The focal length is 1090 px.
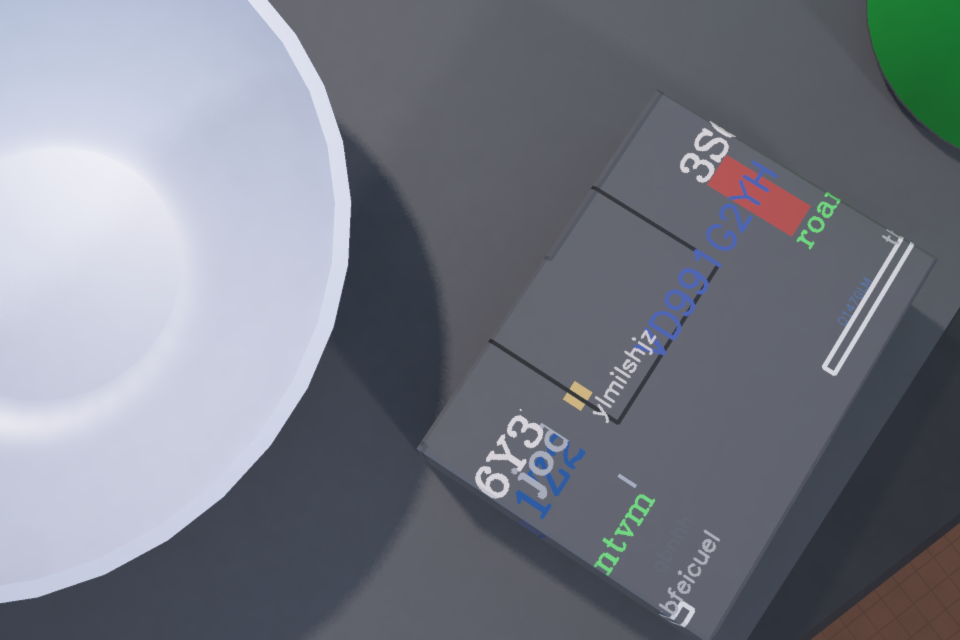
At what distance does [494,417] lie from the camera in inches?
8.21

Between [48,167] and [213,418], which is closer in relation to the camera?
[213,418]

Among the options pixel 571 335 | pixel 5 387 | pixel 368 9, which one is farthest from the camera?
pixel 368 9

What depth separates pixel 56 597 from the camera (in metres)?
0.227

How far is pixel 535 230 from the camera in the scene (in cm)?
24.4

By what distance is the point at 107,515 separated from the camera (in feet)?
0.686

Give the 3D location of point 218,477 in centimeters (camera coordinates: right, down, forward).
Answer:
(-4.6, 2.8, 19.4)

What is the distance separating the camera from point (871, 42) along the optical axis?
249mm

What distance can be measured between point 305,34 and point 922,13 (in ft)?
0.441

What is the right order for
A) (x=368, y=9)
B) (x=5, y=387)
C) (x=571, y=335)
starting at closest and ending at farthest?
(x=571, y=335), (x=5, y=387), (x=368, y=9)

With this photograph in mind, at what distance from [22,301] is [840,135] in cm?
18.5

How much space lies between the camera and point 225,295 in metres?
0.235

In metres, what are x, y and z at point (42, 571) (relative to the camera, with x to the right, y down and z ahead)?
(-0.078, 0.045, 0.194)

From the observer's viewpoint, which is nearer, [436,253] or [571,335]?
[571,335]

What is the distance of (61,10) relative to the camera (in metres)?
0.235

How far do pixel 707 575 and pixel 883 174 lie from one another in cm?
10.4

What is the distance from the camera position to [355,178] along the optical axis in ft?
0.808

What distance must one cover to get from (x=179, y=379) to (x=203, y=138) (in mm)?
53

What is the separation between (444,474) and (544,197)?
0.066m

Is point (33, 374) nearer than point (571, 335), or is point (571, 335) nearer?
point (571, 335)

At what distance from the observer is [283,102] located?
0.723ft

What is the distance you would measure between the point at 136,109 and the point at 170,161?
0.045 feet

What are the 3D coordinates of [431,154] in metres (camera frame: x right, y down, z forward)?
(-0.011, -0.037, 0.247)
